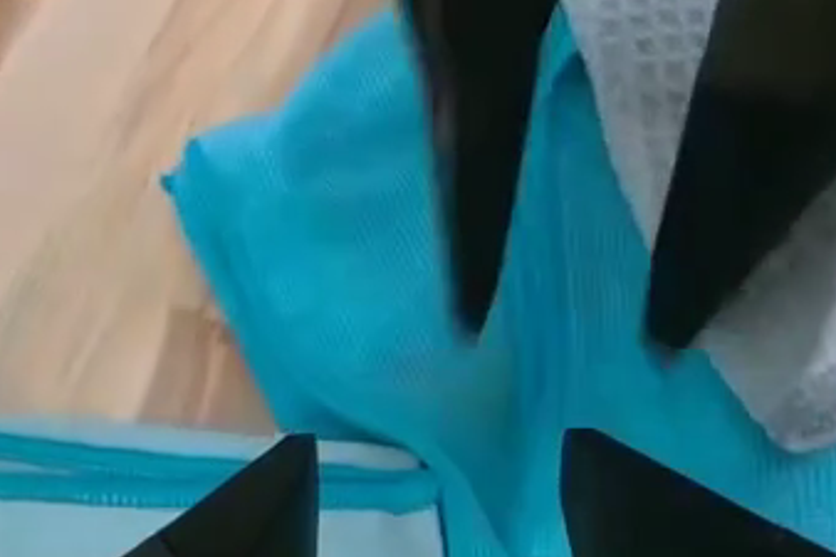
The fingertips would come level with the pale blue towel at pixel (58,555) after a forward move of 0.071 meters.
The alignment correction needed for the pale blue towel at pixel (58,555) in the end effector's frame is 0.086 meters left and 0.066 meters down.
Only counting the approach direction, the teal towel at pixel (377,345) is forward of the fingertip plane by 0.105 meters.
